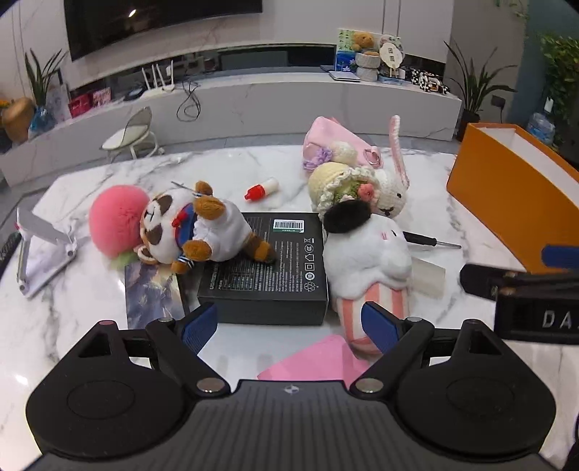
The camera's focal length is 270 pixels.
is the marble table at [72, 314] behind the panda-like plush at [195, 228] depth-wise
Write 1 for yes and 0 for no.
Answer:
1
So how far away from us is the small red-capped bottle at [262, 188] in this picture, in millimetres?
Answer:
337 millimetres
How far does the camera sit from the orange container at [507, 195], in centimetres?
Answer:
25.1 centimetres
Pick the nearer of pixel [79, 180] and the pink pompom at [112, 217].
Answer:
The pink pompom at [112, 217]
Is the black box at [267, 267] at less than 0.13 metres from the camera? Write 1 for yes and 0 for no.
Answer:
0
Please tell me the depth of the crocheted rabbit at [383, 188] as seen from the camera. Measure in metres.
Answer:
0.230 metres
